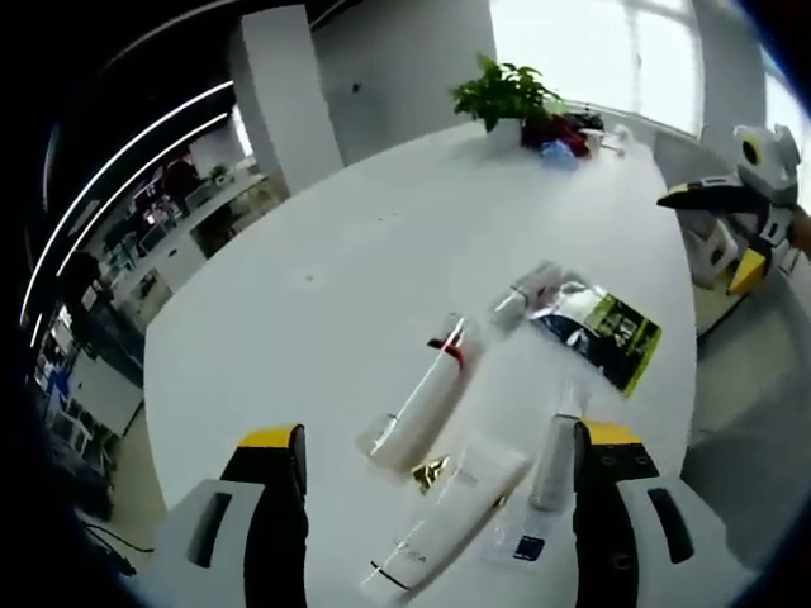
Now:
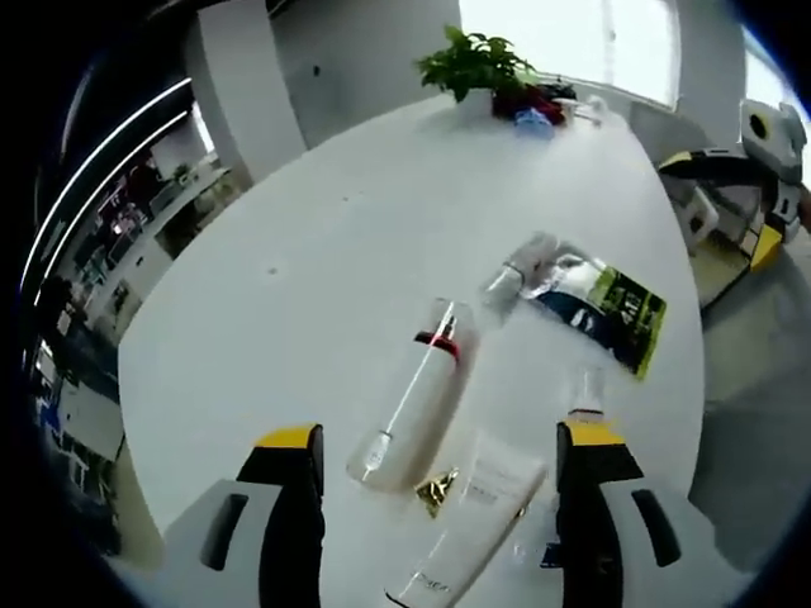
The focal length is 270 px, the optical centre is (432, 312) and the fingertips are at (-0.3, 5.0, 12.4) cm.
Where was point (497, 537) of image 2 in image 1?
[476, 520]
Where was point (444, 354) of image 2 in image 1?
[451, 359]
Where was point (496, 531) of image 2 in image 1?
[475, 513]
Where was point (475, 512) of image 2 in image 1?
[459, 493]
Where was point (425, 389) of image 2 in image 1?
[432, 386]
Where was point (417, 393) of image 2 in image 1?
[425, 388]
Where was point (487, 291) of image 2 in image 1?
[494, 311]
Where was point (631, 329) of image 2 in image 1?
[623, 351]
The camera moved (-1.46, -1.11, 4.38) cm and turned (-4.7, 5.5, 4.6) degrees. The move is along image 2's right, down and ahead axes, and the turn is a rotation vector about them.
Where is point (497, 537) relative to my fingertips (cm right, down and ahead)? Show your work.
Match in image 1: (476, 520)
Lens distortion: too large to triangulate
Depth ≈ 13.5 cm
Right of the camera ≈ 4.6 cm
Down from the camera ≈ 15.8 cm
From the fingertips = (right, down, depth) - fingertips = (4.6, 15.8, 13.5) - (-0.3, 5.0, 12.4) = (4.9, 10.8, 1.1) cm
Would closing now pinch that exact spot? no
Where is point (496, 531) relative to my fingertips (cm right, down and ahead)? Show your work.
Match in image 1: (475, 513)
Lens distortion: too large to triangulate
Depth ≈ 13.6 cm
Right of the camera ≈ 4.4 cm
Down from the camera ≈ 15.1 cm
From the fingertips = (right, down, depth) - fingertips = (4.4, 15.1, 13.6) - (-0.3, 5.0, 12.4) = (4.7, 10.1, 1.2) cm
Would closing now pinch that exact spot? no
